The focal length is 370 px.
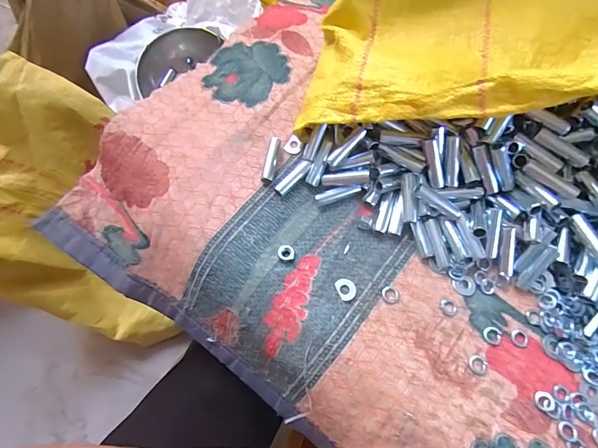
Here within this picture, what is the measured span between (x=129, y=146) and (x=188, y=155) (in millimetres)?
59

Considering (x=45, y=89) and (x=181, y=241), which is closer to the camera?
(x=181, y=241)

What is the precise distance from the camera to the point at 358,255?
31.9 centimetres

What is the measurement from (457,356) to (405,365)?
45 mm

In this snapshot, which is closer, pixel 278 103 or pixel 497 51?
pixel 497 51

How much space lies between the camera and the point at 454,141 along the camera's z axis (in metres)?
0.309

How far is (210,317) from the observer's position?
0.335 m

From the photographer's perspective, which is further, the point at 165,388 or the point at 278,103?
the point at 165,388

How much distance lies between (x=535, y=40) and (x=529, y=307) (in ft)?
0.703

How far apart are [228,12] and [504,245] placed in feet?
1.724

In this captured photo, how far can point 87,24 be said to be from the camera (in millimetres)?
625

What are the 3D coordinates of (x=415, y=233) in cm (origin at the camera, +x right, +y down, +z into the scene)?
(10.1, 0.8, 32.3)

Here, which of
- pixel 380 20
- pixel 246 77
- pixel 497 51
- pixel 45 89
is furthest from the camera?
pixel 45 89

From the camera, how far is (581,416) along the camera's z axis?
279mm

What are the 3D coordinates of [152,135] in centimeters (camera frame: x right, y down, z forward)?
(-13.7, -8.3, 34.6)

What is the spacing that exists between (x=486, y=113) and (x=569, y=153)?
8.9cm

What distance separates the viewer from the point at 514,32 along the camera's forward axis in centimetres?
29.6

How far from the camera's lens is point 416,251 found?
0.322 meters

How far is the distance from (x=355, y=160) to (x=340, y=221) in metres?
0.055

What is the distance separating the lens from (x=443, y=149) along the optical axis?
313 millimetres

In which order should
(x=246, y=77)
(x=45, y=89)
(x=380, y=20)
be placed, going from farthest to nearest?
(x=45, y=89) → (x=246, y=77) → (x=380, y=20)

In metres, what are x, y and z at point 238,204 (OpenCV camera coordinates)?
(-0.053, -0.017, 0.326)

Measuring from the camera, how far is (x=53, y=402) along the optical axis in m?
0.706
